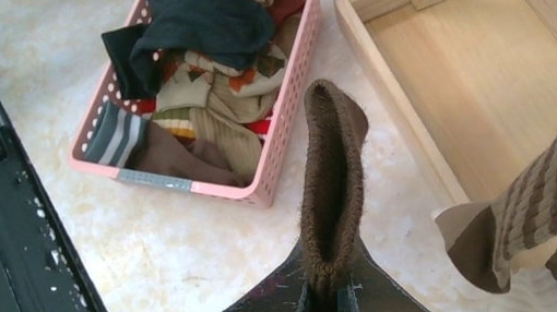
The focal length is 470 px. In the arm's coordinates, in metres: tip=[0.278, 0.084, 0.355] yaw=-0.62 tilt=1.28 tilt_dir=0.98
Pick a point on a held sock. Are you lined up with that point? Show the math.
Held sock: pixel (332, 176)
Going straight down, the gripper lands at: (332, 231)
Error right in the image ≈ 0.003 m
Error up in the image ≈ 0.002 m
Image right, in the arm's axes = (cos(yaw), sin(yaw)) = (cos(-0.62), sin(-0.62)) = (0.814, -0.581)
Image up, in the arm's axes = (-sin(yaw), cos(yaw)) = (0.581, 0.814)
Move = error right · image right + error up · image up = 0.003 · (0.814, -0.581) + 0.002 · (0.581, 0.814) = (0.004, 0.000) m
Target = tip + move = (0.278, 0.084) + (0.004, 0.000) = (0.282, 0.084) m
Length of the move = √(0.004² + 0.000²) = 0.004 m
Lined up (within 0.02 m)? 0.004 < 0.02, so yes
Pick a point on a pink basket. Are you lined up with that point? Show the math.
Pink basket: pixel (200, 188)
Going straight down, the gripper lands at: (332, 231)
Error right in the image ≈ -0.156 m
Error up in the image ≈ 0.120 m
Image right, in the arm's axes = (cos(yaw), sin(yaw)) = (cos(-0.62), sin(-0.62)) = (0.814, -0.581)
Image up, in the arm's axes = (-sin(yaw), cos(yaw)) = (0.581, 0.814)
Move = error right · image right + error up · image up = -0.156 · (0.814, -0.581) + 0.120 · (0.581, 0.814) = (-0.057, 0.188) m
Target = tip + move = (0.278, 0.084) + (-0.057, 0.188) = (0.221, 0.272) m
Length of the move = √((-0.057)² + 0.188²) = 0.196 m
Lined up (within 0.02 m)? 0.196 ≥ 0.02, so no
